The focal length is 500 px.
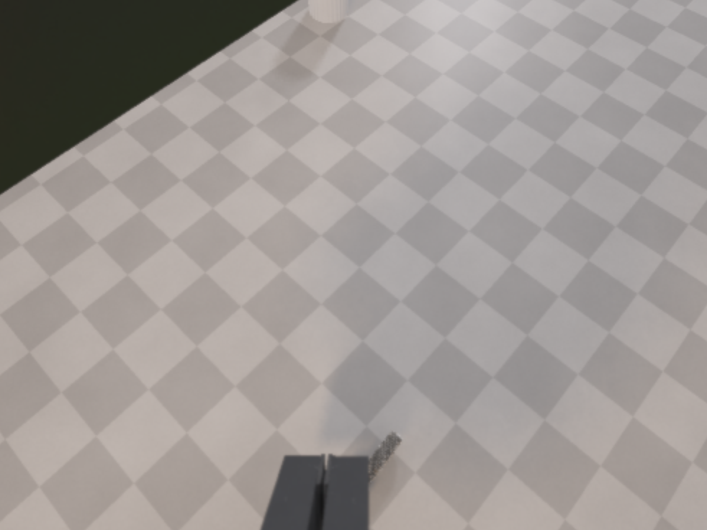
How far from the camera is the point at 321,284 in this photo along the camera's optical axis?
18.5cm

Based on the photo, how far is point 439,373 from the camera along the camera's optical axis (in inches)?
6.67

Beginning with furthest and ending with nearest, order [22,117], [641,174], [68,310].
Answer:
[22,117] > [641,174] > [68,310]

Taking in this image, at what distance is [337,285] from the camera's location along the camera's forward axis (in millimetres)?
185

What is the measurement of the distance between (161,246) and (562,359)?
0.495 feet

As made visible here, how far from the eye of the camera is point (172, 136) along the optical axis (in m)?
0.22

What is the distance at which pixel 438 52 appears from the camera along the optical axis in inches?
9.54

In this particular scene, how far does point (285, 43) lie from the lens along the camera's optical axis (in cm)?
24.6

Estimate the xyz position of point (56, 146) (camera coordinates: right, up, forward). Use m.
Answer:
(-0.341, 0.136, 0.580)

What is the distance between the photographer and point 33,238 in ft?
0.64

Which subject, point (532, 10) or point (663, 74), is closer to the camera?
point (663, 74)

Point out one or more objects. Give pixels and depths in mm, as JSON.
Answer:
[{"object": "bolt", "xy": [383, 454], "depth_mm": 151}]

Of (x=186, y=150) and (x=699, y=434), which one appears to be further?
(x=186, y=150)

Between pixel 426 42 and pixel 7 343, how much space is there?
21.8cm

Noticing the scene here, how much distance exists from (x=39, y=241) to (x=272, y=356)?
104 mm

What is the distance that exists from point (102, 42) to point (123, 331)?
0.49 meters

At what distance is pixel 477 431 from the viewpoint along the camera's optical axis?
0.527 feet

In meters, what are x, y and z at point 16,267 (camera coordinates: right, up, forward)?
(-0.126, -0.001, 0.189)
